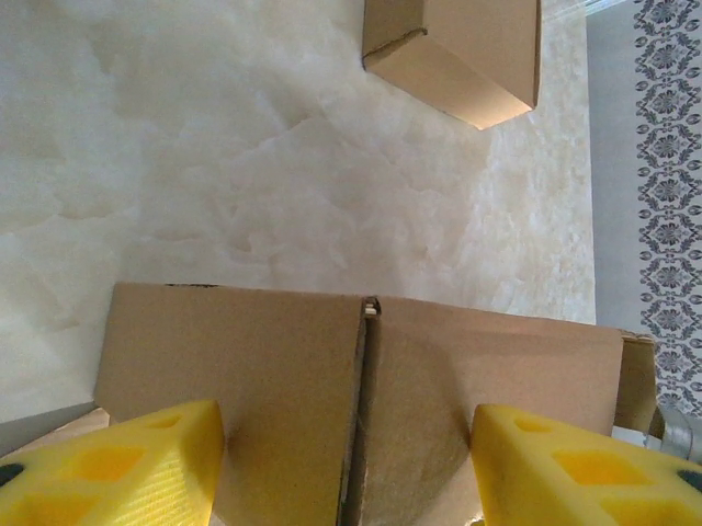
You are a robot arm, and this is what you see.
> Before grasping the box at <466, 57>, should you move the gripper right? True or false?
True.
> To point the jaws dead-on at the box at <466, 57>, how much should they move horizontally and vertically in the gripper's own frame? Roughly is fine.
Right by 8 centimeters, then up by 7 centimeters.
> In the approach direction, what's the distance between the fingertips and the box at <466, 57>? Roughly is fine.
24 centimeters.
